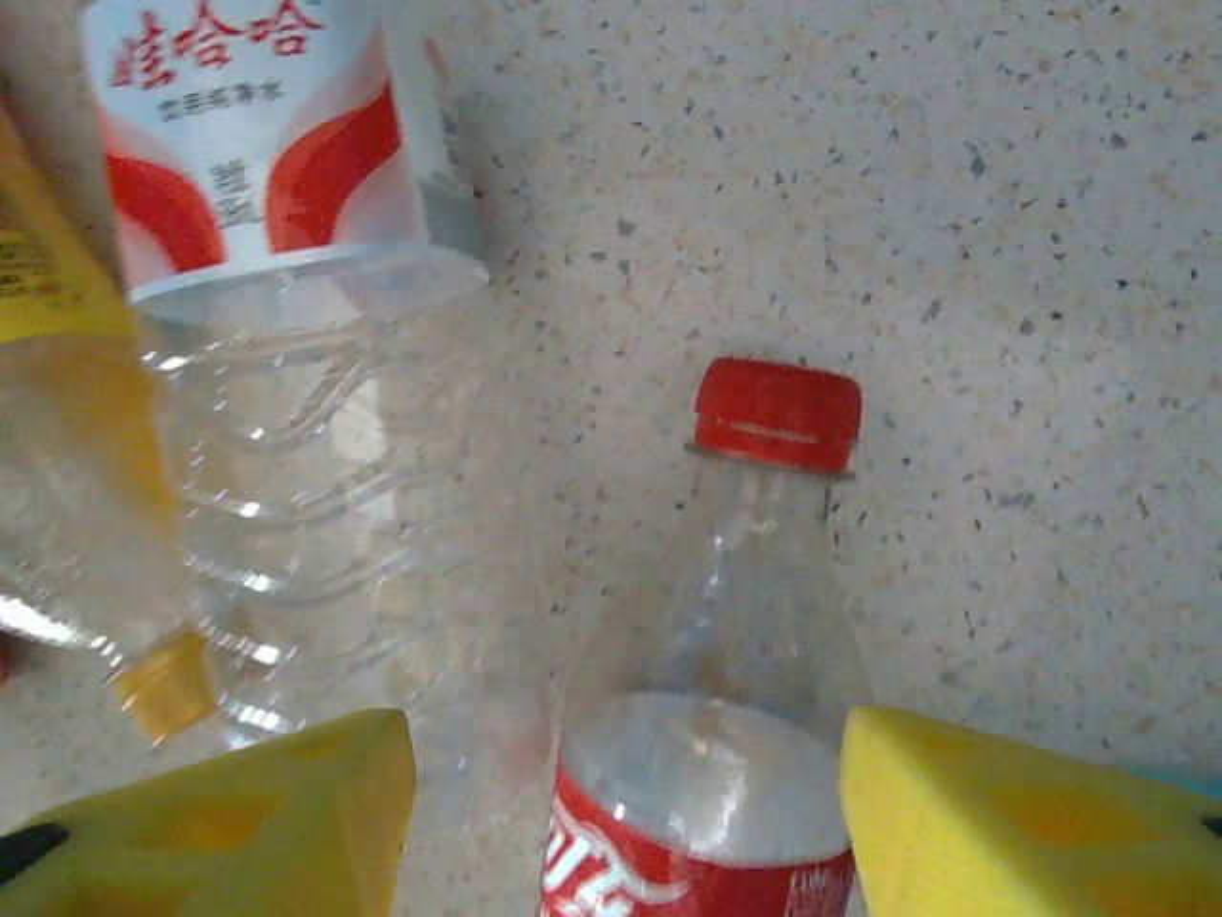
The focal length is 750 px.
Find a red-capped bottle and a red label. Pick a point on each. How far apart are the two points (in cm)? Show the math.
Red-capped bottle: at (718, 682), depth: about 14.0 cm
Red label: at (604, 870), depth: about 13.1 cm
Offset across the image: about 3.7 cm
Depth offset = 14.0 - 13.1 = 0.9 cm
Distance = sqrt(offset across the image^2 + depth offset^2) = sqrt(3.7^2 + 0.9^2) = 3.8 cm
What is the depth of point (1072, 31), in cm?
15.6
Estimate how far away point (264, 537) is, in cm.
13.2
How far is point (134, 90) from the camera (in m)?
0.123
